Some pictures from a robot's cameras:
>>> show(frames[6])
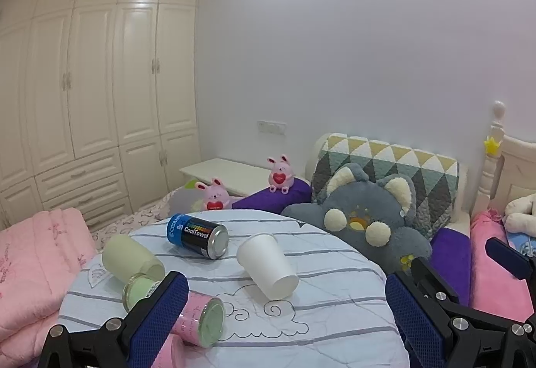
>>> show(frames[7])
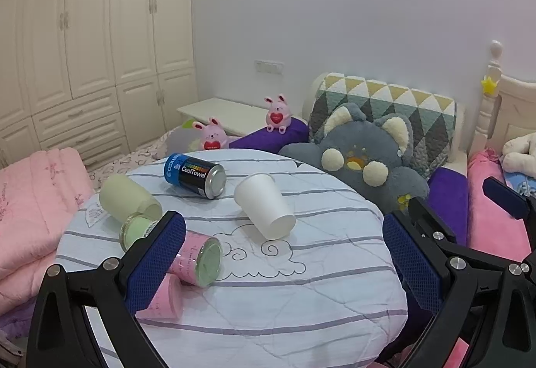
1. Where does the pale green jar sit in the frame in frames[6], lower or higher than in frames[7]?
Lower
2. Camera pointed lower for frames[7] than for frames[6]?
Yes
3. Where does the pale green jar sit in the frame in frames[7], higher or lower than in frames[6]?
Higher
